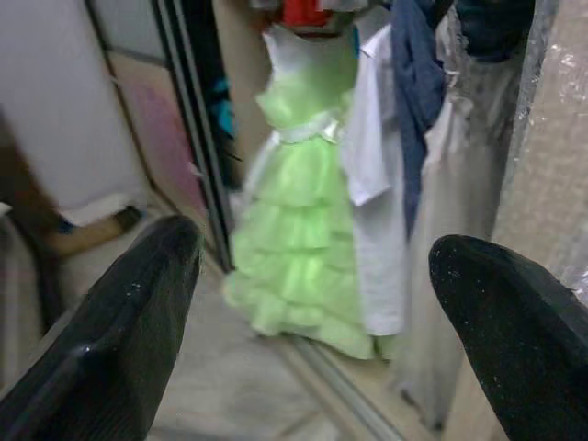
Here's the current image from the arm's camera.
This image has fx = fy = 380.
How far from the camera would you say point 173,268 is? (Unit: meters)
The estimated depth of point 173,268 from the camera is 0.078 m.
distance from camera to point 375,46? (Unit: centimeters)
Point 375,46 is at a depth of 45.6 cm.
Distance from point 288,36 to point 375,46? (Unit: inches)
The Euclidean distance from point 375,46 to point 288,36 measures 9.7 in.
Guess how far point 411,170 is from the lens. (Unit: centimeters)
Point 411,170 lies at roughly 51.7 cm from the camera.
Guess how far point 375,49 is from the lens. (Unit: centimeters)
The distance from the camera to point 375,49 is 45.6 cm.
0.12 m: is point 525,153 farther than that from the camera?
yep
